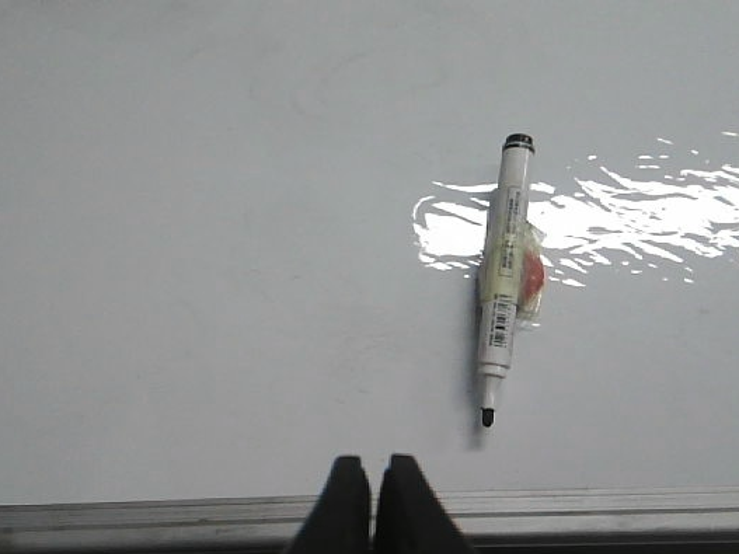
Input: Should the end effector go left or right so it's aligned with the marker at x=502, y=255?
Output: I'd say right.
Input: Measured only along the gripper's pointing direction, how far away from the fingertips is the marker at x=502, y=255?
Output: About 199mm.
